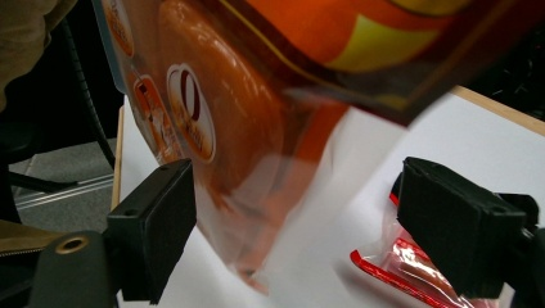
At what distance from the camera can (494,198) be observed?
0.073m

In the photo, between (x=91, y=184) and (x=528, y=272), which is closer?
(x=528, y=272)

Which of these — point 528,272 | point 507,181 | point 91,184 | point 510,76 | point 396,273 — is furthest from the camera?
point 510,76

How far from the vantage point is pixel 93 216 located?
1.202 metres

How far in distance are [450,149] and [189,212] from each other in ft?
1.143

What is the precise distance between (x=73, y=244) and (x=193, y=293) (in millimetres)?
179

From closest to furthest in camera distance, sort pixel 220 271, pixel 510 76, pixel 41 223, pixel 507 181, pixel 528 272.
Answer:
pixel 528 272, pixel 220 271, pixel 507 181, pixel 41 223, pixel 510 76

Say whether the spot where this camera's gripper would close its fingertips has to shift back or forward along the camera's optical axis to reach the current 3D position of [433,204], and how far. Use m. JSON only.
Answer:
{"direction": "back", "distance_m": 0.029}

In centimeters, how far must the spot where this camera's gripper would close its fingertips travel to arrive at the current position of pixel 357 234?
16.9

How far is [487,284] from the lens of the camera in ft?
0.232

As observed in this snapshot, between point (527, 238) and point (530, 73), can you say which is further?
point (530, 73)

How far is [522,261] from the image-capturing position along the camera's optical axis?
0.064 metres

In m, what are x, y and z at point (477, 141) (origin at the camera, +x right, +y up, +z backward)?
(0.259, 0.015, -0.349)

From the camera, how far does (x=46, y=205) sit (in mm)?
1249

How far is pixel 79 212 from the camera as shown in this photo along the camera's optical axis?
1.219m

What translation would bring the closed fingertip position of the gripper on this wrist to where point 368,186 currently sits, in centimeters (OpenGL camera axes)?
(9.4, -2.9, -18.6)

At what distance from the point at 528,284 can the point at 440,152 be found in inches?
12.31

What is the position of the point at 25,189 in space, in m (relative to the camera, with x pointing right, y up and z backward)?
(-1.168, -0.168, -1.311)

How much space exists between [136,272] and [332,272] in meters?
0.189

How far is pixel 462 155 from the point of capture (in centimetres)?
32.9

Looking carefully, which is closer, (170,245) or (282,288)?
(170,245)

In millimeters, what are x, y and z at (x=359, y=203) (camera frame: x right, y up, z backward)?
(87, -50, -280)

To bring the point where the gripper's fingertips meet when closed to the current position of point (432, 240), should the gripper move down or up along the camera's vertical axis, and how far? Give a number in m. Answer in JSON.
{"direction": "down", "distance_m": 0.020}

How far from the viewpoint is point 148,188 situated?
79mm

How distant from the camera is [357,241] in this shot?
9.65 inches

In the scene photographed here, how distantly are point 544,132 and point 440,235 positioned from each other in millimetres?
424
